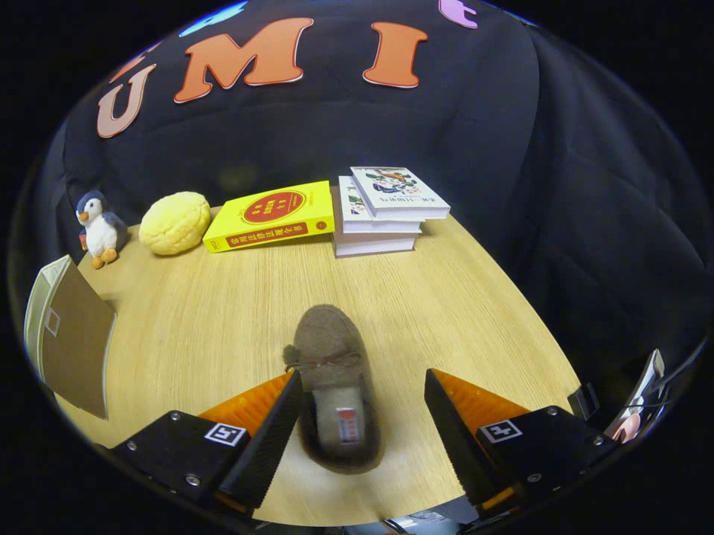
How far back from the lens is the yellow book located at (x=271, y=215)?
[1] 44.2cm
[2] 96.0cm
1
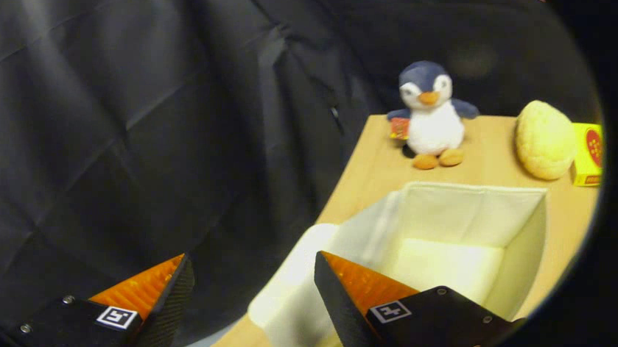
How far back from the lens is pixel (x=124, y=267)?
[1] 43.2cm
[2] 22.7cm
1
